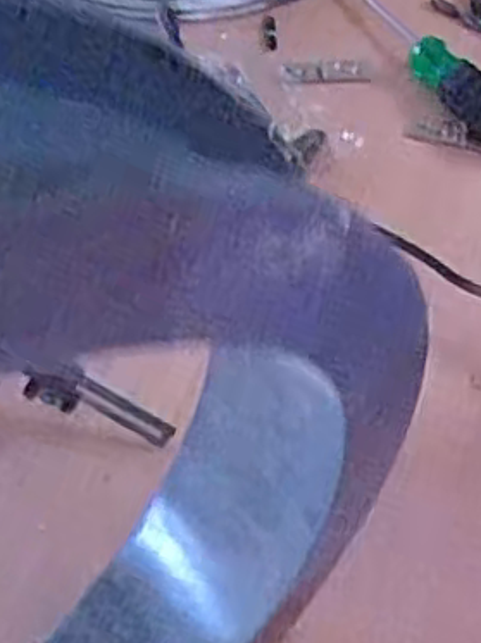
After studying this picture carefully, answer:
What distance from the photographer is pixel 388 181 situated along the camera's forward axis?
2.256ft

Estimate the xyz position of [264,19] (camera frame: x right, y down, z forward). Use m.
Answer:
(0.018, -0.234, 0.748)

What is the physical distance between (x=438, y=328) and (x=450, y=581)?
147mm

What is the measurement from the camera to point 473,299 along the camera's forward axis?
0.59 m

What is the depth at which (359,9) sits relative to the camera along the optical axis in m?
0.73

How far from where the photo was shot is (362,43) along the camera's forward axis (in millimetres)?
720

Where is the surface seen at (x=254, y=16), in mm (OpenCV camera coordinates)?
(10, -237, 752)

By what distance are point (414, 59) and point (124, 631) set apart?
0.42m

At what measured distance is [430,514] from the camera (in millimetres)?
592

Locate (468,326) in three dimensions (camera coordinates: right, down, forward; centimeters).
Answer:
(13.8, 0.3, 59.5)

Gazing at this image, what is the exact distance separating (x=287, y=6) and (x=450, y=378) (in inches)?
12.92

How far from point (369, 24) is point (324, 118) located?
93 millimetres

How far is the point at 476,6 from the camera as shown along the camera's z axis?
0.72m

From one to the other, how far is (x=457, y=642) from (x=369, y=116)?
1.136 ft

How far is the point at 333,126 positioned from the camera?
0.69 m

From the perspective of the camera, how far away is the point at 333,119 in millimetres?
694

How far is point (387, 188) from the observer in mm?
687
